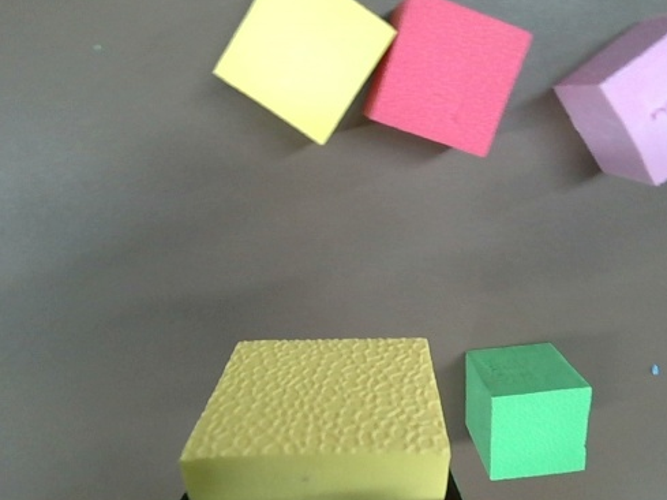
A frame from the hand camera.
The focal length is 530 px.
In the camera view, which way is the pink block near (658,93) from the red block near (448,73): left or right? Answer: Right.
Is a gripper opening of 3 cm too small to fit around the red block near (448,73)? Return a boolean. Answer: True
